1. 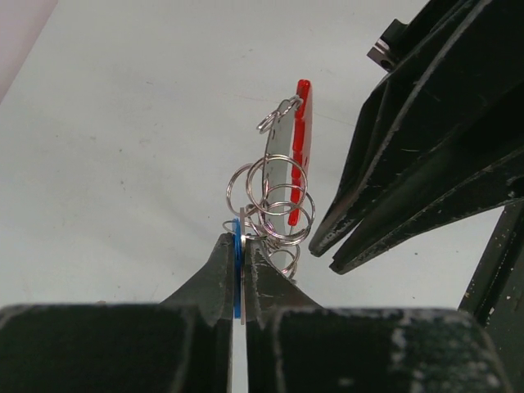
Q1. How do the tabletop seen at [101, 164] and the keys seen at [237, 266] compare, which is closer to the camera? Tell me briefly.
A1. the keys

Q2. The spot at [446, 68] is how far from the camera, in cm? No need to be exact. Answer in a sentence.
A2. That's 10 cm.

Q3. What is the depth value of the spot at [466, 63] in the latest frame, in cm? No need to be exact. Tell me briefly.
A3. 9 cm or so.

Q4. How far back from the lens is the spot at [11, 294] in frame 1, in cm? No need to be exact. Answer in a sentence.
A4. Its depth is about 48 cm.

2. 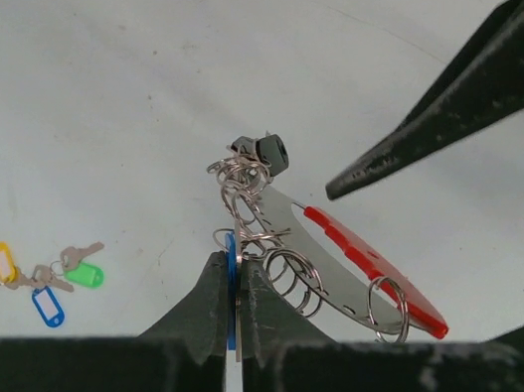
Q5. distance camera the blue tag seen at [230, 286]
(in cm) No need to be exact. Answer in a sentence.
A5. Its depth is about 11 cm.

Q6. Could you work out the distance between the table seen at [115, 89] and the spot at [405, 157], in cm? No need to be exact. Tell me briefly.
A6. Straight line: 40 cm.

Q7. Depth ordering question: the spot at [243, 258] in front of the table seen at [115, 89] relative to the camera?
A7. Yes.

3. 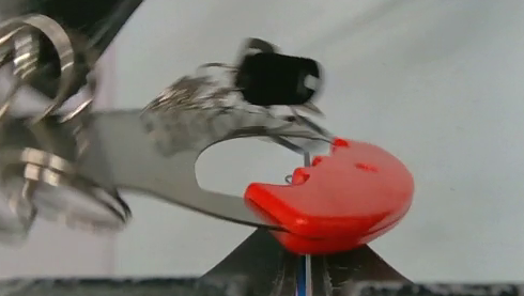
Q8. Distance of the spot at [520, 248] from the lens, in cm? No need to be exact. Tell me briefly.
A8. Approximately 30 cm.

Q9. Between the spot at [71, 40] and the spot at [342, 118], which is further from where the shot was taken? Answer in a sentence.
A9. I think the spot at [342, 118].

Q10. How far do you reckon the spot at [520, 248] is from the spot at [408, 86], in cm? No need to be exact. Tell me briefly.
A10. Looks like 16 cm.

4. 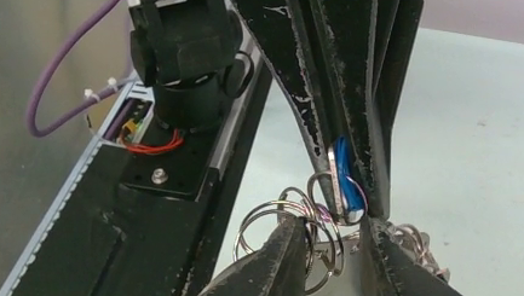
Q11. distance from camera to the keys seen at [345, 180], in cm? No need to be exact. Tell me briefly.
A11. Roughly 14 cm from the viewpoint.

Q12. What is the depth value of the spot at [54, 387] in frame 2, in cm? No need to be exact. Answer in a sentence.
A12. I'd estimate 3 cm.

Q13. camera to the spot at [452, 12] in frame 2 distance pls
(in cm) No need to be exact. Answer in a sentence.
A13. That's 37 cm.

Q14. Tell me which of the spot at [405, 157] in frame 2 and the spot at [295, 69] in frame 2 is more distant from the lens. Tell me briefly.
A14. The spot at [295, 69] in frame 2, by depth.

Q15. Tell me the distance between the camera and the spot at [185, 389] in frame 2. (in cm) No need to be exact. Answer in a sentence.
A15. That's 4 cm.

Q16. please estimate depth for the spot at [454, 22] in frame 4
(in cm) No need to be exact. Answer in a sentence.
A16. The camera is 74 cm from the spot at [454, 22] in frame 4.

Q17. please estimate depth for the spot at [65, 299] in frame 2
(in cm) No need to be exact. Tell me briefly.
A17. Estimated at 44 cm.

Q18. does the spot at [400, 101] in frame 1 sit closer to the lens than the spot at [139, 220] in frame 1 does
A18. Yes.

